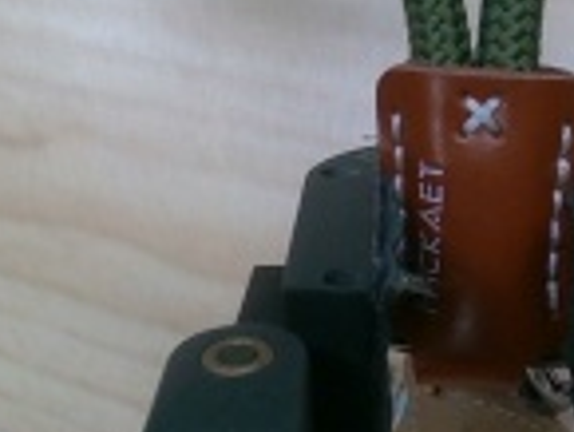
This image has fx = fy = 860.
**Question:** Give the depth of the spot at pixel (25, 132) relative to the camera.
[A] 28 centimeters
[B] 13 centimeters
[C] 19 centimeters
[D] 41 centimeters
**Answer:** C

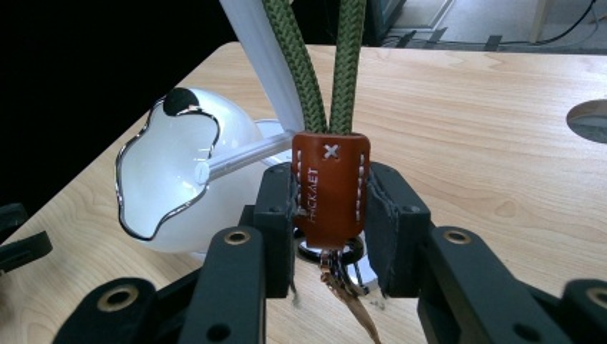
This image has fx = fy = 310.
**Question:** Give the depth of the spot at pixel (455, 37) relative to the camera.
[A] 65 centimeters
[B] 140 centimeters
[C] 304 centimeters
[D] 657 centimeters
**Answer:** B

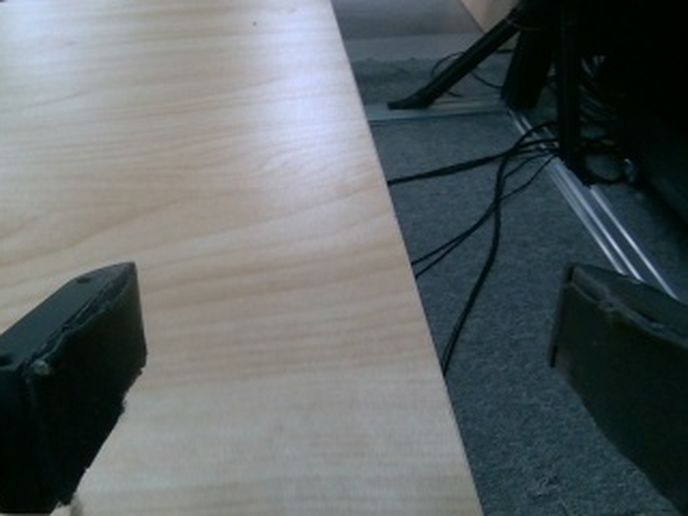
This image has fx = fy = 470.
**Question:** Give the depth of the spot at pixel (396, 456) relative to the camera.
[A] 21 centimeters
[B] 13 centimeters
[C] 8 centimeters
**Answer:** B

